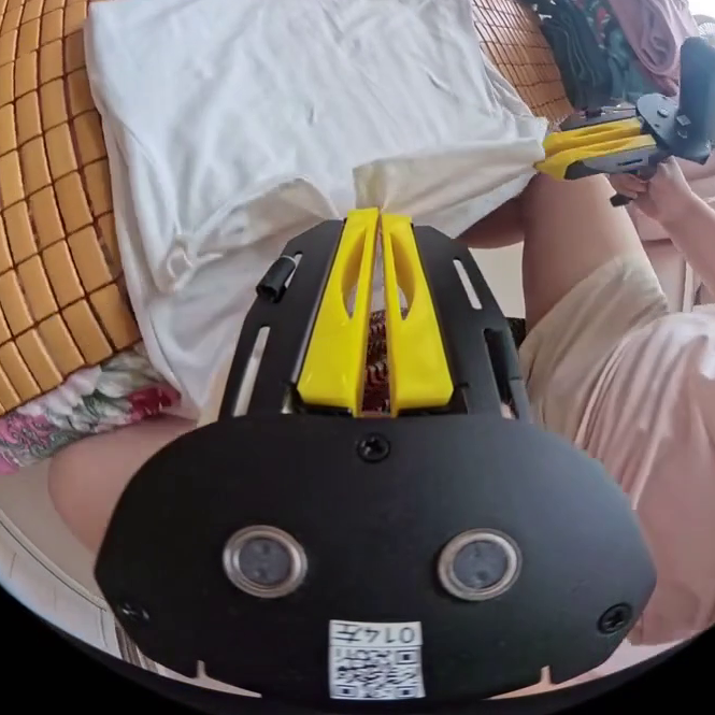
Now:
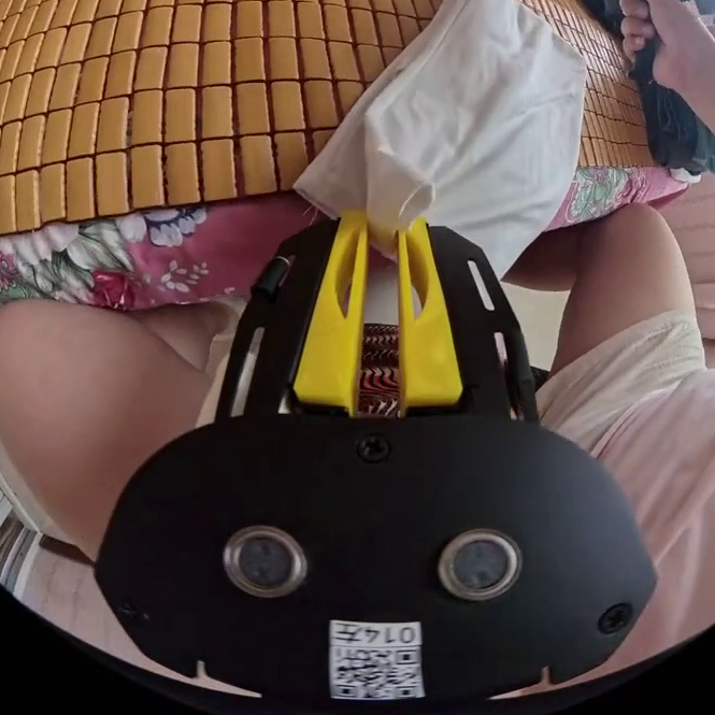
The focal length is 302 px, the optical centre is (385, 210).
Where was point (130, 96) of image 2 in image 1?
[90, 221]
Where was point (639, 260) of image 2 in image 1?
[578, 209]
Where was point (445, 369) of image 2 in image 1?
moved
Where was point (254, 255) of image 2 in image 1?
hidden
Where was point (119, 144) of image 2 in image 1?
[103, 276]
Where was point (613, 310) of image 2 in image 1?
[566, 259]
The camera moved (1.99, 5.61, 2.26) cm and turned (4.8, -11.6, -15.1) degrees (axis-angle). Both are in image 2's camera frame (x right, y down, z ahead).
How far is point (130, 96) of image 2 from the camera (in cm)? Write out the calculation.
Same point in image 1: (90, 221)
Lens distortion: too large to triangulate
Depth by eye: about 16.5 cm
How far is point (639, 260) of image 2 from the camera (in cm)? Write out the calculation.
Same point in image 1: (578, 209)
Lens distortion: too large to triangulate
Depth by eye: about 35.3 cm
